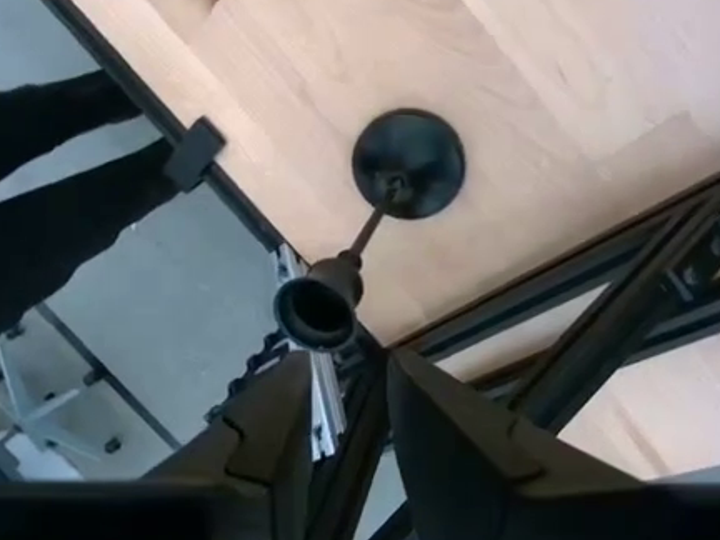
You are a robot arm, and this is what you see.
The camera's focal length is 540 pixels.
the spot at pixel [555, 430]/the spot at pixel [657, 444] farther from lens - The spot at pixel [657, 444]
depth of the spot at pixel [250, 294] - 155 cm
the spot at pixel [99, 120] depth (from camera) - 103 cm
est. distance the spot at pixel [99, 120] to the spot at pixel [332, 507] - 99 cm
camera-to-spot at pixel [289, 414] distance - 7 cm
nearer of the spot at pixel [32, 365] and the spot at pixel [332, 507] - The spot at pixel [332, 507]
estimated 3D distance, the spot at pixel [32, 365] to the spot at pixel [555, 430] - 244 cm
